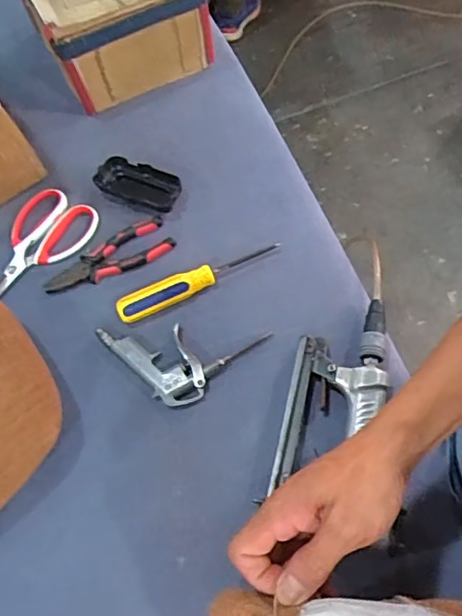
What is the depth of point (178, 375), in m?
0.589
